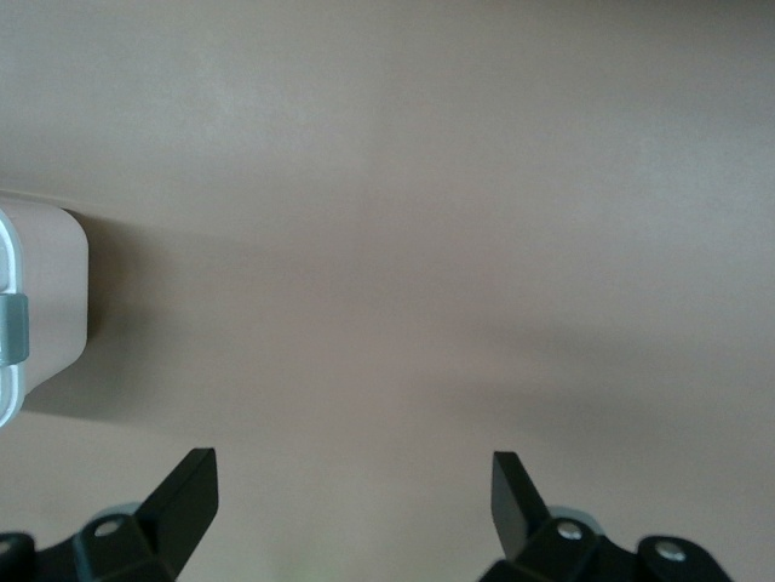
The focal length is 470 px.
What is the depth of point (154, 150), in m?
0.522
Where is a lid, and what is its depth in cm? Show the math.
Pixel: (15, 312)
Opposite edges: (14, 229), (14, 415)
Size in the image = 415 - 229 = 186 px
Physical size ≈ 17.2 cm
Distance = focal length · physical size / size in the image = 470 · 17.2 / 186 = 43.5 cm
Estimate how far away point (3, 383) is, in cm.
41.9
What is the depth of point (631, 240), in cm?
52.7
